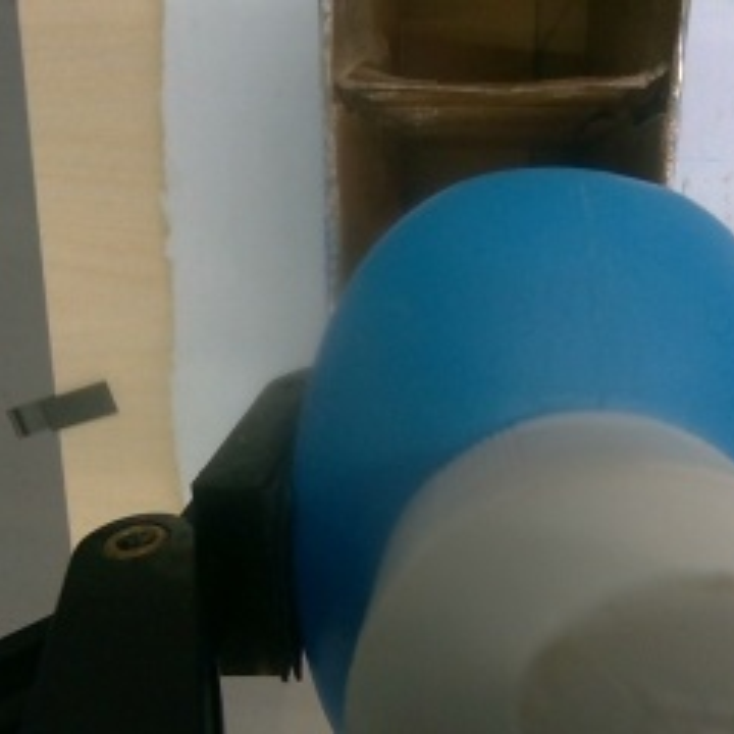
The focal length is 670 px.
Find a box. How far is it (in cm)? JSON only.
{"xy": [506, 93], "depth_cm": 20.8}
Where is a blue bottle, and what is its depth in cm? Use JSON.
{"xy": [552, 353], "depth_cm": 8.2}
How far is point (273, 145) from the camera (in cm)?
36.4
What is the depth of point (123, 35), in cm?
36.2
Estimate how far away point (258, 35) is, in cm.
35.4
